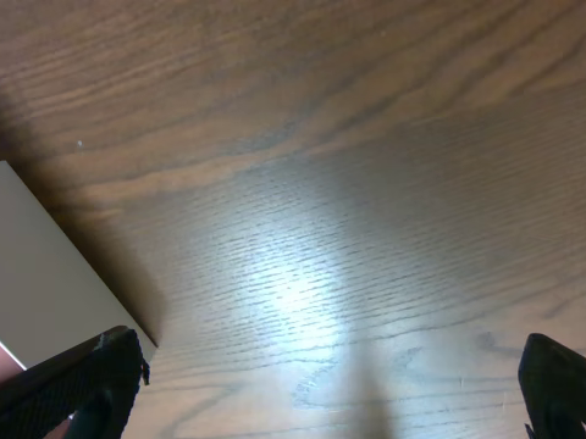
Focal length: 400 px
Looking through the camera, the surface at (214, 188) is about 29.2 cm away.
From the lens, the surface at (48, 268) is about 29.3 cm away.
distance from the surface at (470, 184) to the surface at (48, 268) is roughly 30.4 cm
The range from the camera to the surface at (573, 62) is 23.1 cm.
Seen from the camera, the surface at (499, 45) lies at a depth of 23.3 cm.
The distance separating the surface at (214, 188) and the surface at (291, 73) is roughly 9.7 cm.
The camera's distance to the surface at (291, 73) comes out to 25.5 cm.
